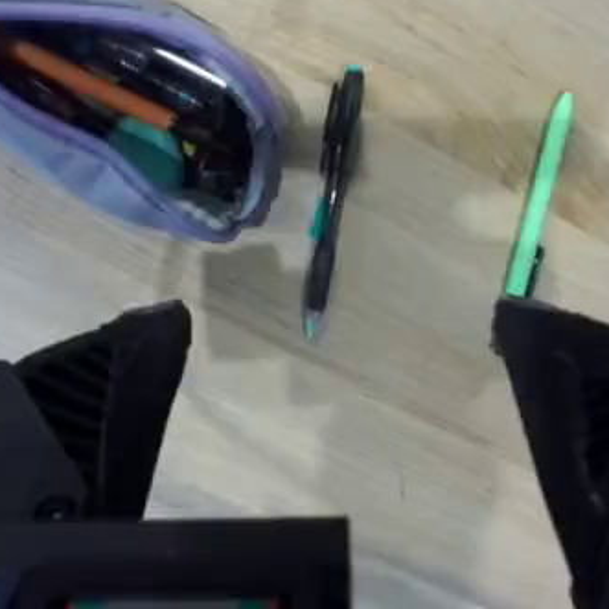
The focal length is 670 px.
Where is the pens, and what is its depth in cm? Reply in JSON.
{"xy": [330, 195], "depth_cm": 35.5}
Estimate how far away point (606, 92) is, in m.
0.364
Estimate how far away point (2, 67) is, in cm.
29.9
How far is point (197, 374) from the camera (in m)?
0.371
